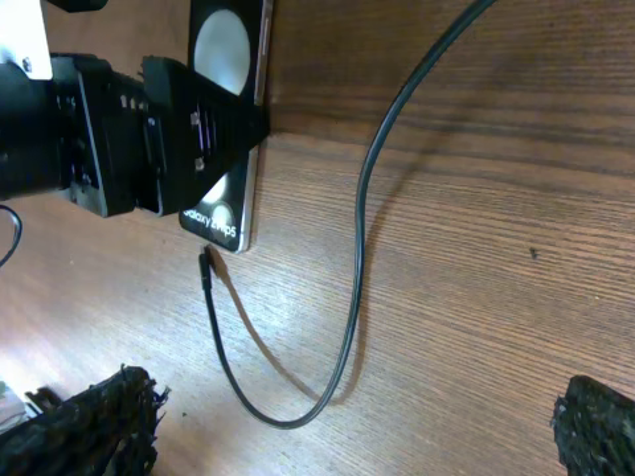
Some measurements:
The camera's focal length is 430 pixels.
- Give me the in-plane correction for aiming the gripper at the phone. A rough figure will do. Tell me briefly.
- Correction is 8 cm to the left and 8 cm up.
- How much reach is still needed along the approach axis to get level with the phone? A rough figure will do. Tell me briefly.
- Approximately 22 cm.
